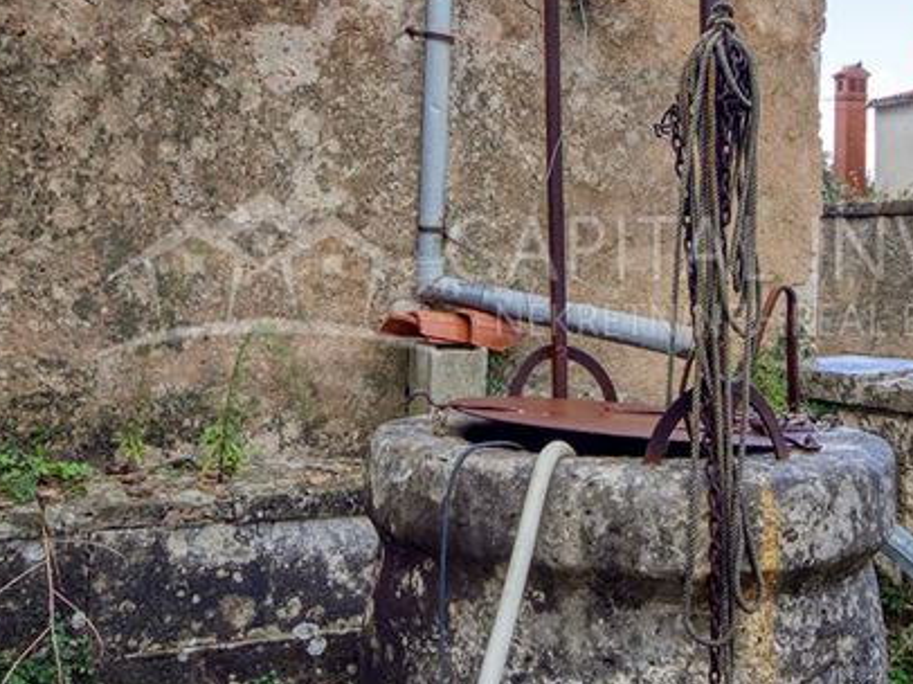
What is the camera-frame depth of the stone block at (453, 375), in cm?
492.2
